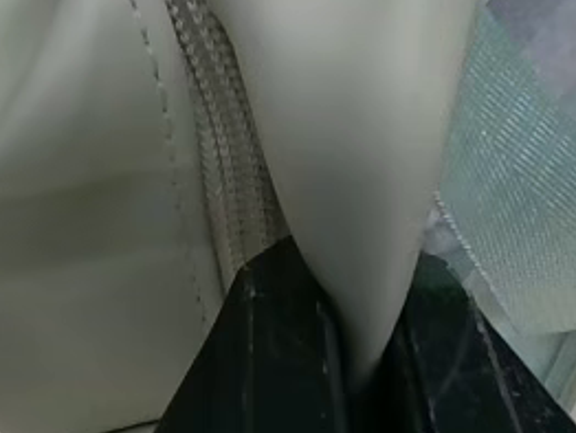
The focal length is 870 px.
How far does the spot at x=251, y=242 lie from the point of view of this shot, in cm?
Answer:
9.8
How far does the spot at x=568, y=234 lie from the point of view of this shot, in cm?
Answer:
11.4
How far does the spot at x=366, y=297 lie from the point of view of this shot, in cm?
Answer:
7.4
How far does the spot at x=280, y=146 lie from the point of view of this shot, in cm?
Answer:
7.9
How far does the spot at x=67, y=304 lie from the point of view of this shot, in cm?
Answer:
10.7
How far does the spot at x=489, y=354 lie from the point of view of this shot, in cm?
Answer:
6.9
